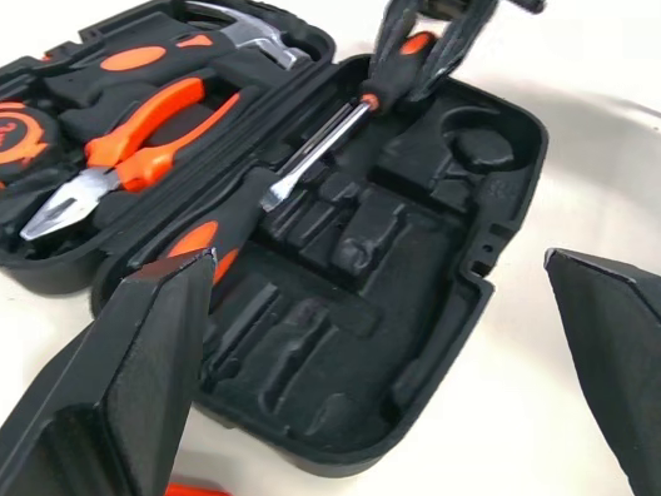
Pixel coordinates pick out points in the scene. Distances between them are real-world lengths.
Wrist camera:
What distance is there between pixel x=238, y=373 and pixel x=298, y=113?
16.1 centimeters
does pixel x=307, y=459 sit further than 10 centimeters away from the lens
yes
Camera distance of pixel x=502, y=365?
21.9 centimeters
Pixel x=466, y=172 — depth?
27.1 centimeters
